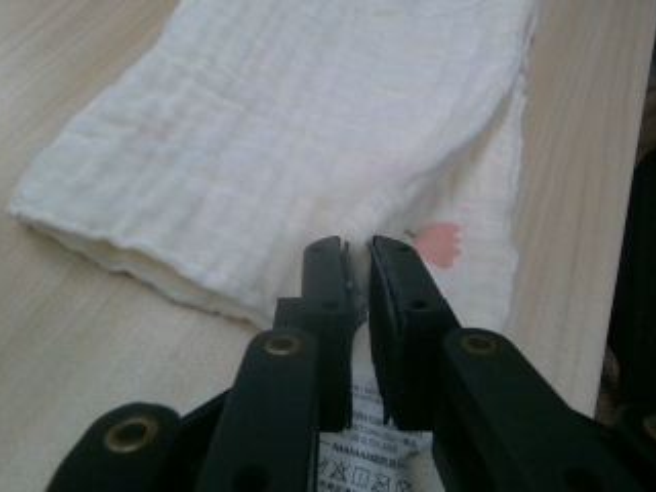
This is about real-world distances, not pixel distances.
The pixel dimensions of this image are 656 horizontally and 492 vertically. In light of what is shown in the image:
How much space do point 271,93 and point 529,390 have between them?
0.134 meters

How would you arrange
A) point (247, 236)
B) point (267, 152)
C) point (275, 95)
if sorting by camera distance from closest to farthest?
1. point (247, 236)
2. point (267, 152)
3. point (275, 95)

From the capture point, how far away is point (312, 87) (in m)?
0.164

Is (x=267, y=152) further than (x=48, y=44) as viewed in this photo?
No

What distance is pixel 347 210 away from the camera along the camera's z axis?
0.119 metres

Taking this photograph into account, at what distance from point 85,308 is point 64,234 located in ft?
0.073

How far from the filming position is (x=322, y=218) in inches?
4.65

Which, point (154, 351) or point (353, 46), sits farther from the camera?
point (353, 46)

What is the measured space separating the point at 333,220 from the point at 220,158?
0.042 meters

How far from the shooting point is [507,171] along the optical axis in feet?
0.508

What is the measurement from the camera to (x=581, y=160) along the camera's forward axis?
17.2 centimetres

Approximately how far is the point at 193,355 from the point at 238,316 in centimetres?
1.6

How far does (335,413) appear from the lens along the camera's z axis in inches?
2.98

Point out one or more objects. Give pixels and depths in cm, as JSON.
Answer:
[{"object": "care label", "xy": [372, 456], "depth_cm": 8.8}, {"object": "cloth", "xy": [290, 132], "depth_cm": 14.5}]

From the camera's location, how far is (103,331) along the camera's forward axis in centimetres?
11.8

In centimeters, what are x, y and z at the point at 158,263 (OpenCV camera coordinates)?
(-4.7, 0.5, 12.2)

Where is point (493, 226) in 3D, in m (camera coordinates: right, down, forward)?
(0.048, -0.006, 0.131)

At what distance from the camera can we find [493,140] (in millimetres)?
161
